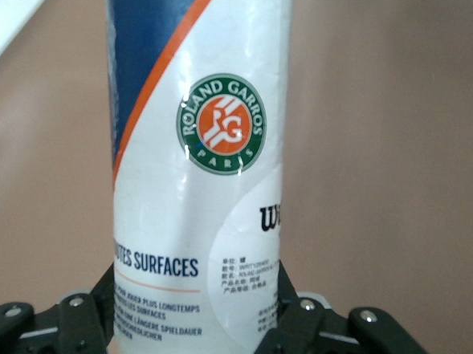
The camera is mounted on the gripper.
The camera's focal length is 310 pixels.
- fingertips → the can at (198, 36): 4.9 inches
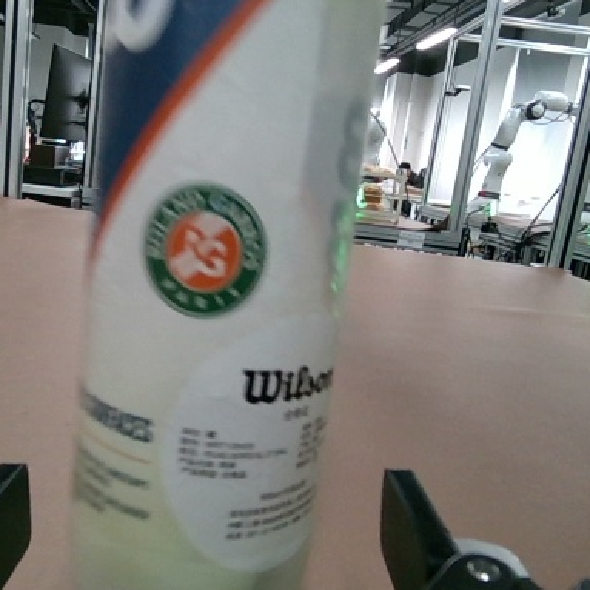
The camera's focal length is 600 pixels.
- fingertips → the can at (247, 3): 5.0 inches
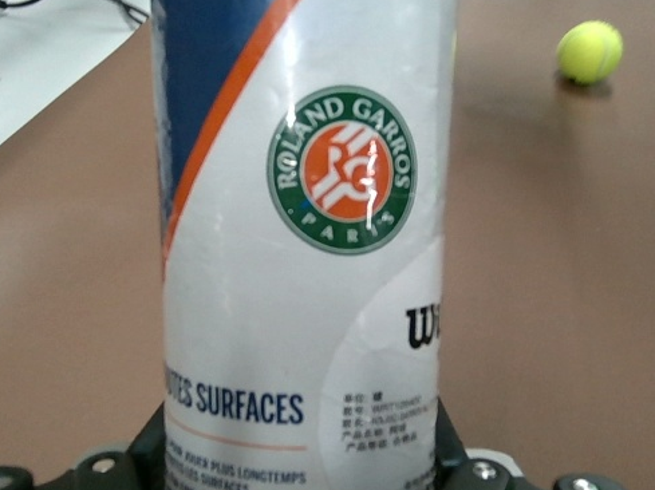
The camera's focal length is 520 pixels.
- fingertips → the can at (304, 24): 4.9 inches
